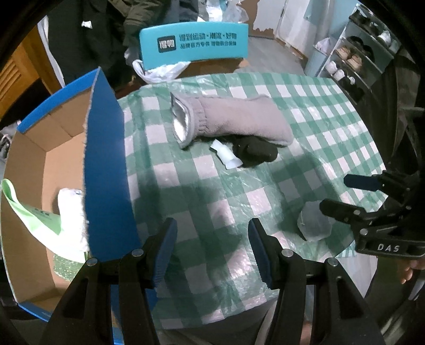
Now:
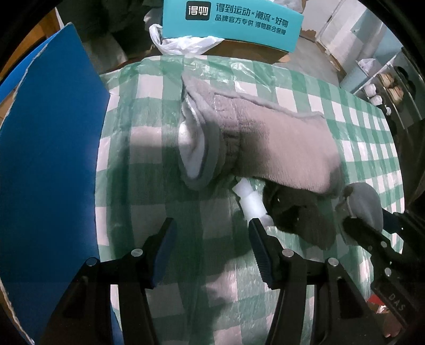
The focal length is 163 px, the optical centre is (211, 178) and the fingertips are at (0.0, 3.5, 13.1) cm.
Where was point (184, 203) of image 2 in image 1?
[184, 160]
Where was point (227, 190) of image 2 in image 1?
[208, 150]
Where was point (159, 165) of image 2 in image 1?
[166, 143]
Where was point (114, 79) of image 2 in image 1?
[123, 103]
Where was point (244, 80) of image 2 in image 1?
[207, 88]
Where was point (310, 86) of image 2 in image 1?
[256, 79]
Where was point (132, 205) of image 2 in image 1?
[154, 166]
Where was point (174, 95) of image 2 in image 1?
[166, 106]
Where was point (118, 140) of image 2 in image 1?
[138, 135]
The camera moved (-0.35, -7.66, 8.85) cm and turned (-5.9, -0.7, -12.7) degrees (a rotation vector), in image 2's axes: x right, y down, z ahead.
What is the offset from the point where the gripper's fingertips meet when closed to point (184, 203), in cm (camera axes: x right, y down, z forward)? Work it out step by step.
Match in image 1: (184, 160)
Lens distortion: small
Without the rotation = (184, 160) rotated by (5.9, 0.7, 12.7) degrees = (192, 138)
Parallax in y = 138 - 203 = -65 px
Pixels from centre = 138 - 178 = -40 px
Depth = (focal length · move down - pixels from centre · move ahead) / parallax = (163 · (-7.66) - (-40) · 8.85) / (-65) = (-1248.58 - (-354)) / (-65) = -894.58 / (-65) = 13.8 cm
Right of the camera = (x - centre x) · depth / focal length = (184 - 211) · 13.8 / 163 = -2.3 cm
Down from the camera = (y - centre y) · depth / focal length = (203 - 178) · 13.8 / 163 = 2.1 cm
Offset = (right, down, depth) - fingertips = (-2.3, 2.1, 13.8) - (0.0, 3.5, 13.1) = (-2.3, -1.4, 0.7) cm
Between the fingers? maybe
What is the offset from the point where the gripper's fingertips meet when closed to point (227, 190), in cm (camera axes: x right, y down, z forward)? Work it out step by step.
Match in image 1: (208, 150)
Lens distortion: small
Without the rotation = (208, 150) rotated by (5.9, 0.7, 12.7) degrees = (218, 133)
Parallax in y = 133 - 190 = -57 px
Pixels from centre = 133 - 178 = -45 px
Depth = (focal length · move down - pixels from centre · move ahead) / parallax = (163 · (-7.66) - (-45) · 8.85) / (-57) = (-1248.58 - (-398.25)) / (-57) = -850.33 / (-57) = 14.9 cm
Right of the camera = (x - centre x) · depth / focal length = (227 - 211) · 14.9 / 163 = 1.5 cm
Down from the camera = (y - centre y) · depth / focal length = (190 - 178) · 14.9 / 163 = 1.1 cm
Offset = (right, down, depth) - fingertips = (1.5, 1.1, 14.9) - (0.0, 3.5, 13.1) = (1.5, -2.4, 1.8) cm
Between the fingers? no
